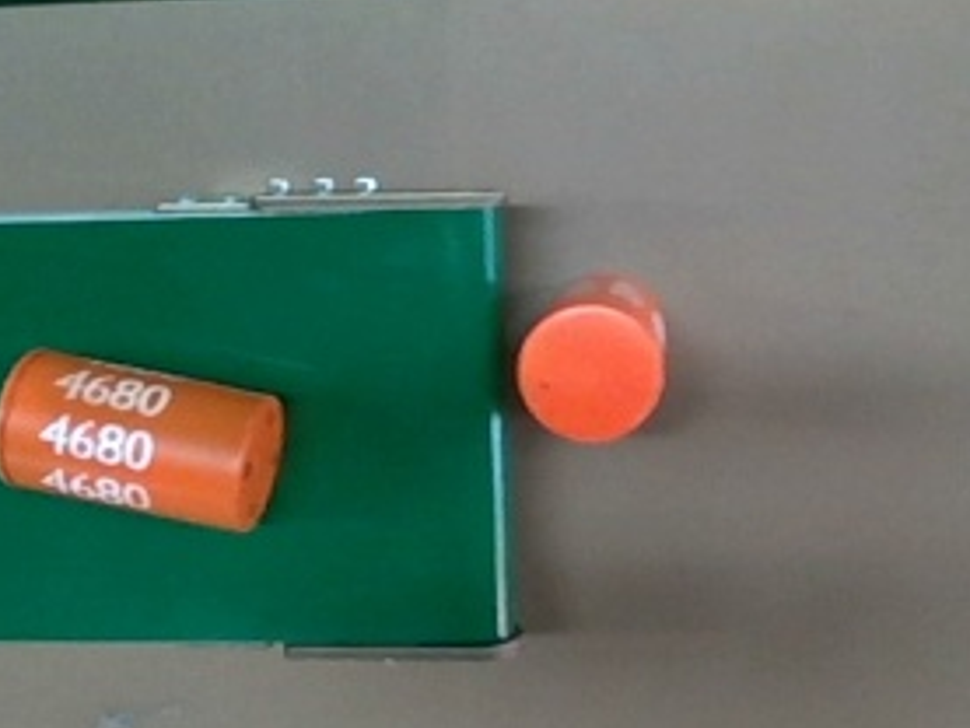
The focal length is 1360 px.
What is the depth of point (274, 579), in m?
0.470
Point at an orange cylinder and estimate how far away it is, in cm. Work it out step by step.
Pixel: (96, 432)
Edges: (124, 506), (150, 372)
Size in the image = sqrt((150 - 124)^2 + (506 - 372)^2) = 136 px
True size: about 4.4 cm
Distance from the camera = focal length * true size / size in the image = 1360 * 4.4 / 136 = 44.0 cm
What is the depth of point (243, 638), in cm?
47.4
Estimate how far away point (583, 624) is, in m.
0.539
